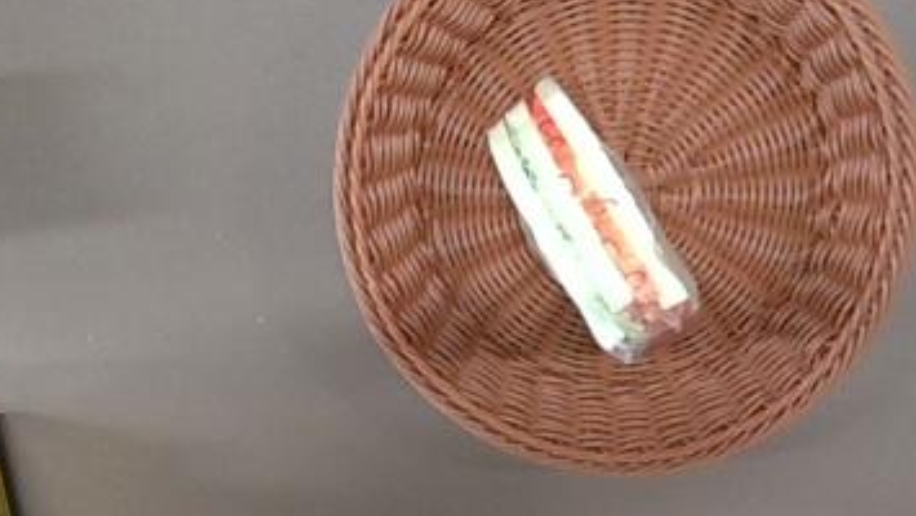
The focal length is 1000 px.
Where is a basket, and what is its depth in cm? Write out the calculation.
Pixel: (801, 86)
Endpoints: (338, 133), (915, 216)
Size in the image = √((915 - 338)² + (216 - 133)²) = 583 px
Real size ≈ 29.1 cm
Depth = focal length · real size / size in the image = 1000 · 29.1 / 583 = 49.9 cm
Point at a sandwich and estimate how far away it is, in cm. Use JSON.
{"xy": [592, 223], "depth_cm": 46.7}
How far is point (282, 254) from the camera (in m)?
0.57
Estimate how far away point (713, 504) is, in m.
0.61
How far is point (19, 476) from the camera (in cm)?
62.2
